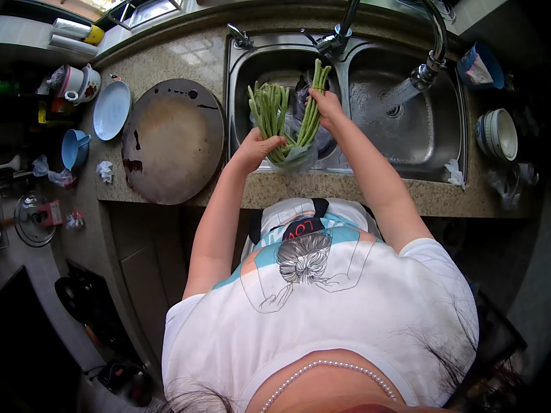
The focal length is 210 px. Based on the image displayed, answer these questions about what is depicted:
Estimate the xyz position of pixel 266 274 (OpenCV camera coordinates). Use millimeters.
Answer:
(-9, 75, 226)

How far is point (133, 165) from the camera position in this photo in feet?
1.793

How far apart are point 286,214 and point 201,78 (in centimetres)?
45.7

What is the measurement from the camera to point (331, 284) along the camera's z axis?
21.3 centimetres

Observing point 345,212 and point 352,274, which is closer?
point 352,274

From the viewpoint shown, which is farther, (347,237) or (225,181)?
(225,181)

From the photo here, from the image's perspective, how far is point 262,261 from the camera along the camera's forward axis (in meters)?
0.241

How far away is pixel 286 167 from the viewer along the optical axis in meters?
0.531

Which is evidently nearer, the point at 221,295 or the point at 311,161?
the point at 221,295

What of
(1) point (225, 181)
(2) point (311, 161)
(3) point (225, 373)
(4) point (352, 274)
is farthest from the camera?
(2) point (311, 161)

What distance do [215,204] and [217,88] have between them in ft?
1.132

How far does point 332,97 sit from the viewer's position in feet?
1.371

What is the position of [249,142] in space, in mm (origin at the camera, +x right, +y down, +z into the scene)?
(-51, -127, 404)

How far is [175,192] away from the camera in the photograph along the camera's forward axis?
1.788 feet

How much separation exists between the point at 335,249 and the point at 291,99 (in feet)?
1.884

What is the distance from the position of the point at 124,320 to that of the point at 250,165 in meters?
1.058

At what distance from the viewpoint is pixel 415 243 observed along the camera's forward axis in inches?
9.04

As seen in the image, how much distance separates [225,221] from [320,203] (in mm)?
193

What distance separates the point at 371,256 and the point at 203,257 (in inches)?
11.40

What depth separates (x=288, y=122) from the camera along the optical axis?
0.647 m

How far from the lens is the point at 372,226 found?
16.01 inches

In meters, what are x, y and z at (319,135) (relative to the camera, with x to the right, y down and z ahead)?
(0.130, -0.206, 0.593)

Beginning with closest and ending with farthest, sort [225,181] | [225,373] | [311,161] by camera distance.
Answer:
1. [225,373]
2. [225,181]
3. [311,161]
